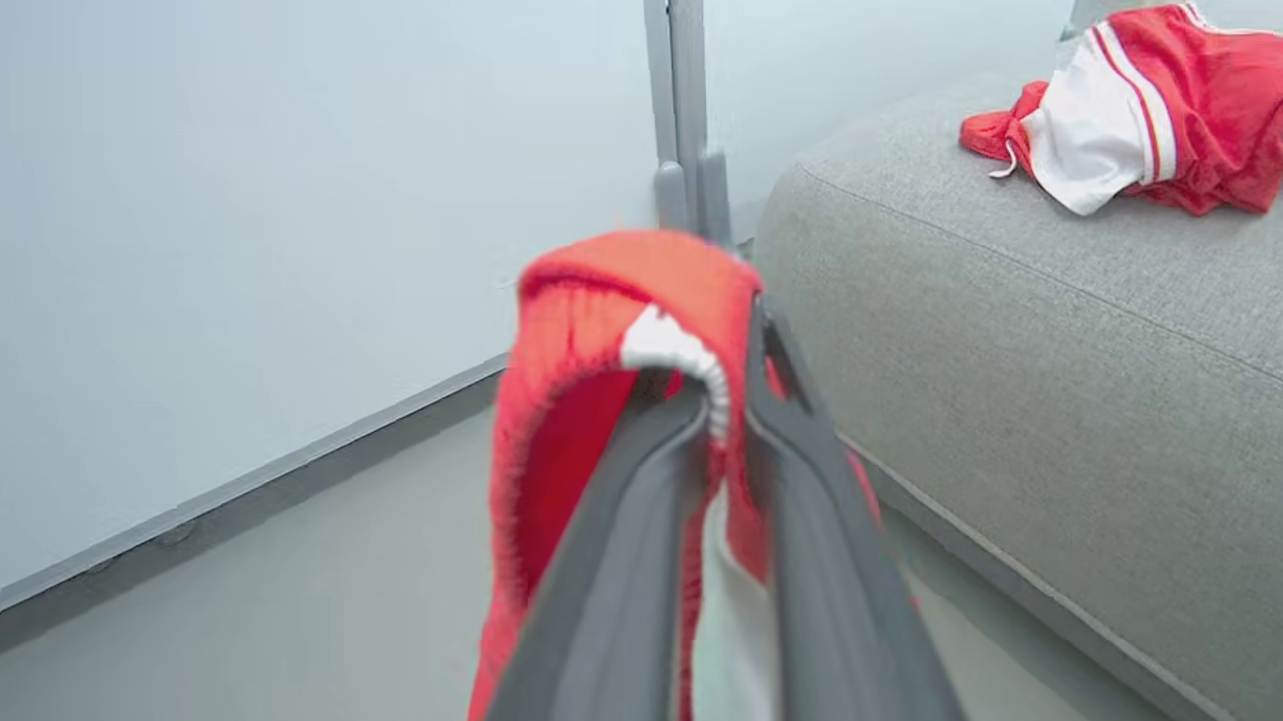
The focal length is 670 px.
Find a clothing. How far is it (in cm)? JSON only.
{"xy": [1180, 113], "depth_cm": 39.2}
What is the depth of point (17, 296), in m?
0.465
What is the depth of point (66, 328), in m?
0.492
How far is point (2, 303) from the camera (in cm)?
45.9
